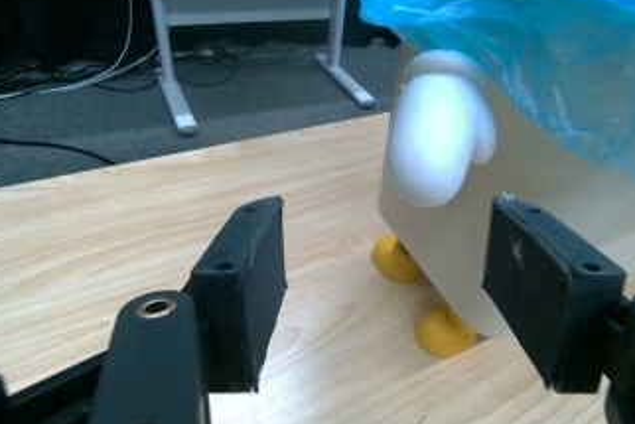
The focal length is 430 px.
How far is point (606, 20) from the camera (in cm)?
11.1
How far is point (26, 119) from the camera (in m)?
1.466
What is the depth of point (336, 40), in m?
1.955
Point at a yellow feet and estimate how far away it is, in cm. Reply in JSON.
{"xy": [446, 338], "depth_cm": 30.5}
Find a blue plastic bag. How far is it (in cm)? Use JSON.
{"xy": [620, 52], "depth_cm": 11.5}
